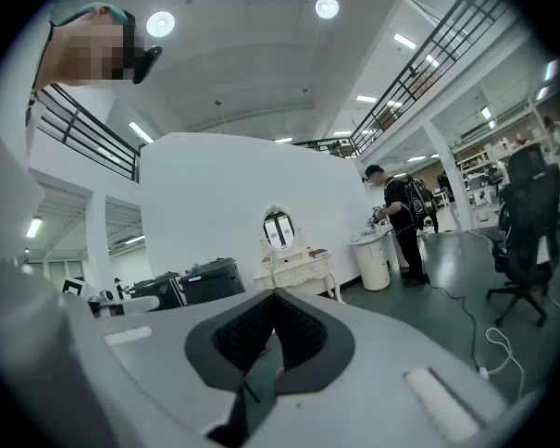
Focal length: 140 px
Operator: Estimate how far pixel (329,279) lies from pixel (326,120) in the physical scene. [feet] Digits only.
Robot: 19.4
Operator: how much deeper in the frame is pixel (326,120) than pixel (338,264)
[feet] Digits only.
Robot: 9.1
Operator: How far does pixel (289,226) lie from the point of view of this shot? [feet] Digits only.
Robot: 6.9
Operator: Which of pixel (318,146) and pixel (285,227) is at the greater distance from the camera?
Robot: pixel (318,146)
